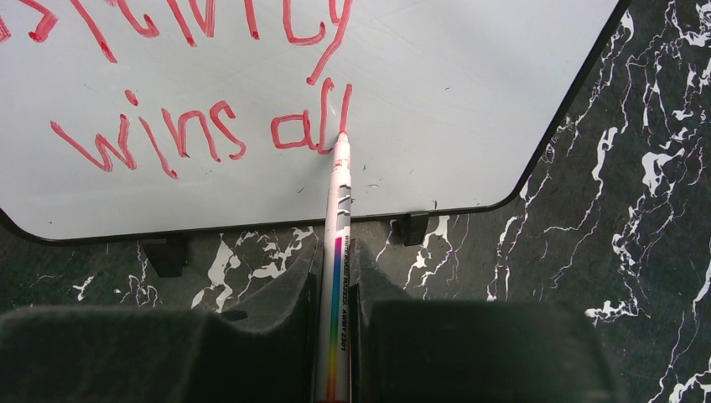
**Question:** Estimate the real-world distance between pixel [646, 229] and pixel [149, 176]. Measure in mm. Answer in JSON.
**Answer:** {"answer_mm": 383}

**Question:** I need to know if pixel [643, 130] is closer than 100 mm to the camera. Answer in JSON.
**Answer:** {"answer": false}

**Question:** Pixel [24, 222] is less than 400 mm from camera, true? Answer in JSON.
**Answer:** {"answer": true}

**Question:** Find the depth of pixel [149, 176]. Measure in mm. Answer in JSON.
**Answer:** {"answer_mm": 179}

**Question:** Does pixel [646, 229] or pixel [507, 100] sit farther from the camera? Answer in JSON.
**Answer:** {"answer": "pixel [646, 229]"}

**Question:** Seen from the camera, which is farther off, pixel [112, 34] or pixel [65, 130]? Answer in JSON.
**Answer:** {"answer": "pixel [65, 130]"}

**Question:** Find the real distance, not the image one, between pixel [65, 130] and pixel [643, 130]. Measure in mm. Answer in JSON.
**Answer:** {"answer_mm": 418}

